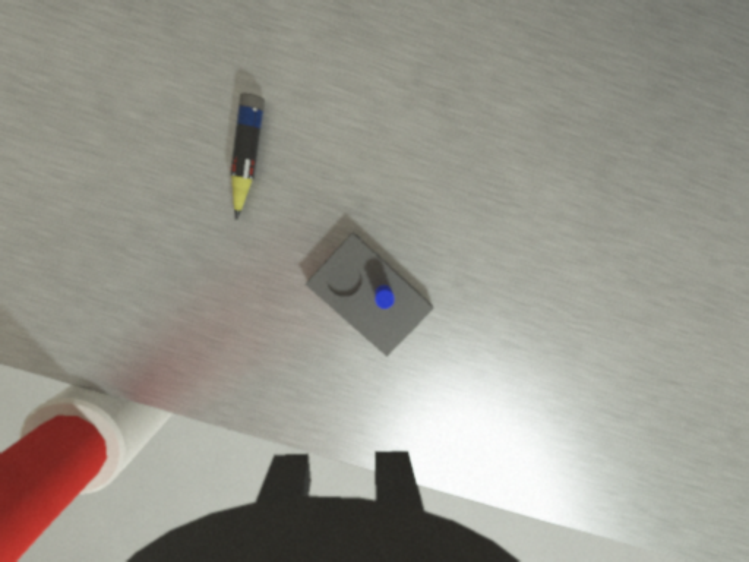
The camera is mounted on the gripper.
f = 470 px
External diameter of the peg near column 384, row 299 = 1.5 centimeters
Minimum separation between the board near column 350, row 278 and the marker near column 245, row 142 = 7.4 centimeters
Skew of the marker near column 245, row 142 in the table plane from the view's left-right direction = 79 degrees
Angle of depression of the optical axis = 79 degrees
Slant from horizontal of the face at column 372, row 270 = 0 degrees
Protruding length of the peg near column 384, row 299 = 2.2 centimeters
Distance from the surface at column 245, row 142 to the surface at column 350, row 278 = 13.3 centimeters
